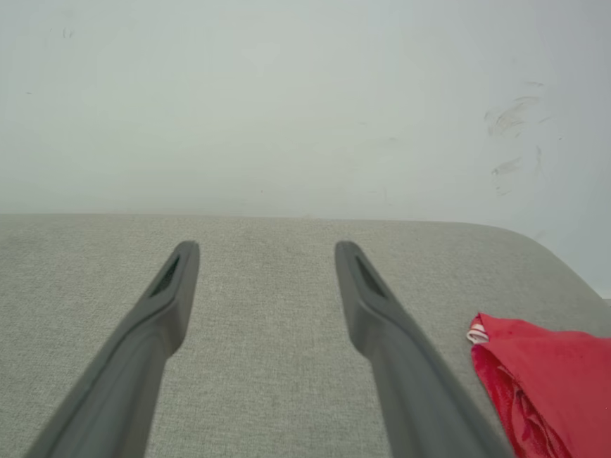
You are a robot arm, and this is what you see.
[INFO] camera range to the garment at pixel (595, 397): 248 millimetres.
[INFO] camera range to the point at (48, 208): 670 millimetres.
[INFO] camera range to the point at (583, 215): 712 millimetres.
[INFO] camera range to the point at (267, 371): 269 millimetres.
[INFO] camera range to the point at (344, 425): 242 millimetres.
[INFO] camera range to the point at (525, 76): 584 millimetres.
